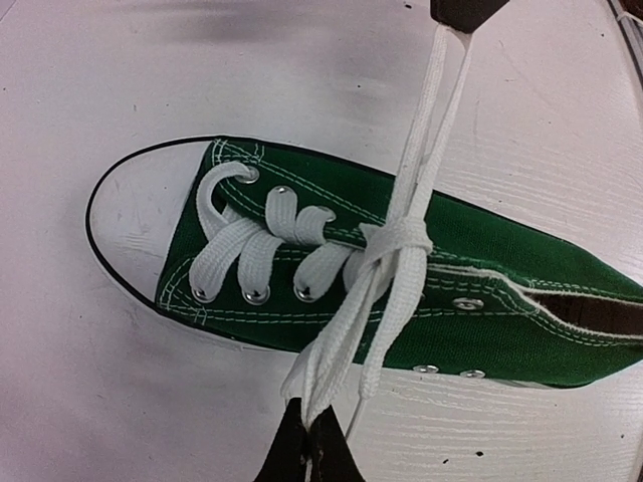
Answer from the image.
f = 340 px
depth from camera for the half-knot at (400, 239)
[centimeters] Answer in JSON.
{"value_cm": 8.0}
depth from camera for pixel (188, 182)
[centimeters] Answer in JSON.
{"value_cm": 12.5}
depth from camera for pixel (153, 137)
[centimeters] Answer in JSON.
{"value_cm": 17.9}
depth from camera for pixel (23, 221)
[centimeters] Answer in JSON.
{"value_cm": 17.3}
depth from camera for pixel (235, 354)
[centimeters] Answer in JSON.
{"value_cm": 14.8}
